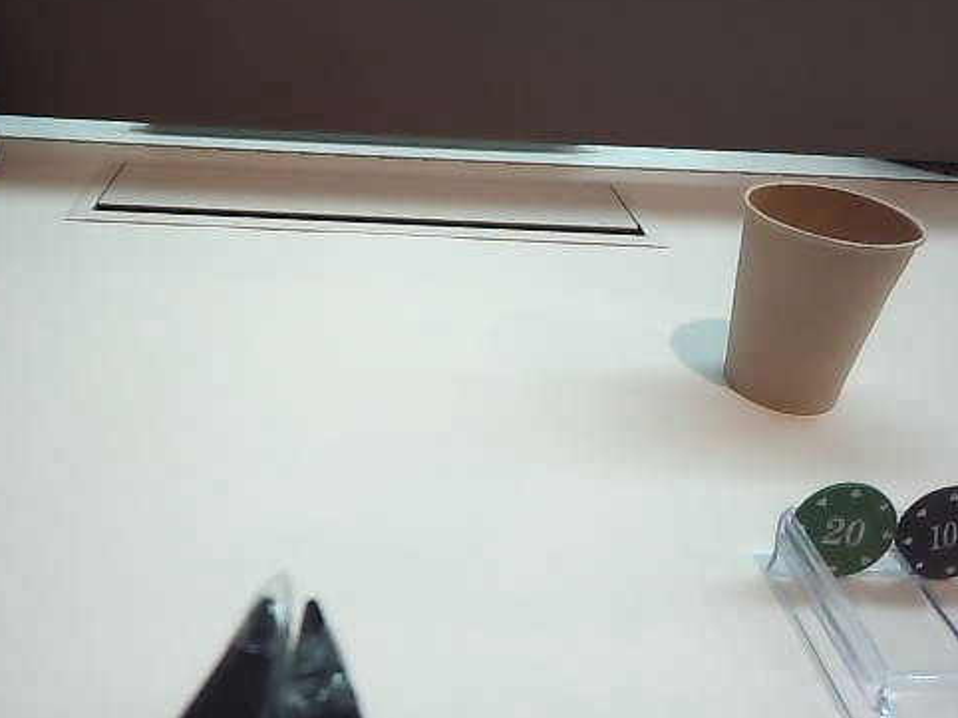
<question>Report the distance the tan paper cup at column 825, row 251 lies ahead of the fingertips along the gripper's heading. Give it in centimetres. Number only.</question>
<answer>27.8</answer>
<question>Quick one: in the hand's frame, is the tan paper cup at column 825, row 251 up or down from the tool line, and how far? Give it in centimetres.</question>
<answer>9.8 down</answer>
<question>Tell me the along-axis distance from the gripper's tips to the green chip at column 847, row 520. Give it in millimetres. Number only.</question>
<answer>177</answer>
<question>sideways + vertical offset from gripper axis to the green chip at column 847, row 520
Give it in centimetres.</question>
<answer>17.6 right, 15.3 down</answer>
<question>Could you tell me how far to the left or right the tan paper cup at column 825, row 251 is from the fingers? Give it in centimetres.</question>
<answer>19.8 right</answer>
